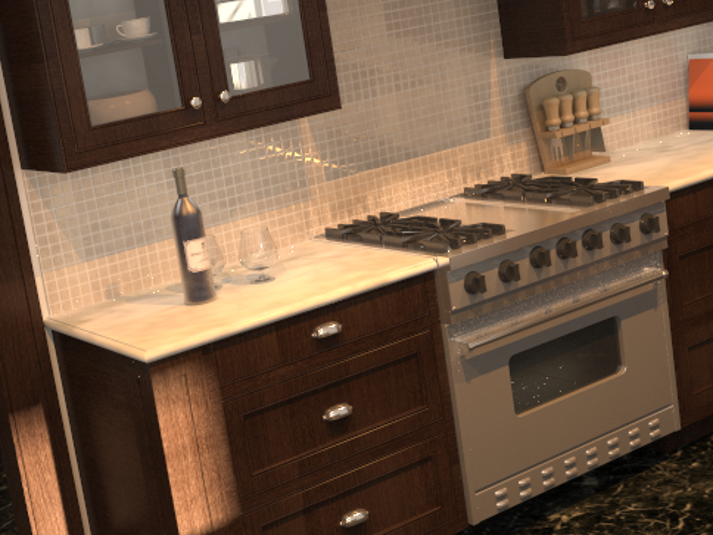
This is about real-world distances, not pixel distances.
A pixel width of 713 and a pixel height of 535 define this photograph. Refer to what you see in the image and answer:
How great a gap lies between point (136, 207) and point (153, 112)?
16.3 inches

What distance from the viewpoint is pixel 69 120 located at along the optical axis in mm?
3318

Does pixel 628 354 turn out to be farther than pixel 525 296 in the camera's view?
Yes

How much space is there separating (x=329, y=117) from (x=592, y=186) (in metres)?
0.89

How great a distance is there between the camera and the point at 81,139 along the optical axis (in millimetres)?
3343

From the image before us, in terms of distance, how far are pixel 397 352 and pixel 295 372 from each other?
1.12 feet

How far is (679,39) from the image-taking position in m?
5.13

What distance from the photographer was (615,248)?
4057 mm

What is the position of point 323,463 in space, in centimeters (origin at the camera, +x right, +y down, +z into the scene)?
(-9, 53, 354)

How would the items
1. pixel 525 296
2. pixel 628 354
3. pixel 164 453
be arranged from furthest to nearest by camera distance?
1. pixel 628 354
2. pixel 525 296
3. pixel 164 453

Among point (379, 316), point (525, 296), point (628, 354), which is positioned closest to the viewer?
point (379, 316)

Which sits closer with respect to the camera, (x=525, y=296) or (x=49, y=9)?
(x=49, y=9)

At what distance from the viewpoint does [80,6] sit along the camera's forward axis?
3309 mm

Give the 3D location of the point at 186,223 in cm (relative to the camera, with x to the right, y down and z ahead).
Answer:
(-46, -12, 349)

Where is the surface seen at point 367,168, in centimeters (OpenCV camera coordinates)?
(3, -33, 428)

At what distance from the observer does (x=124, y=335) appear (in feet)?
11.0

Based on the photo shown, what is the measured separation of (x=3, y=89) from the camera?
3.51 m

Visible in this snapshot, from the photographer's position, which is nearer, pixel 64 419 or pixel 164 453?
pixel 164 453

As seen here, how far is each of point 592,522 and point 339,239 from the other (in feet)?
3.76

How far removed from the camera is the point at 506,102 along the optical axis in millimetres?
4618

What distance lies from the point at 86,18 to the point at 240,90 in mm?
509

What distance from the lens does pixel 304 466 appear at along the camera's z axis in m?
3.50

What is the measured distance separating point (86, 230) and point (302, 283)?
2.14 feet
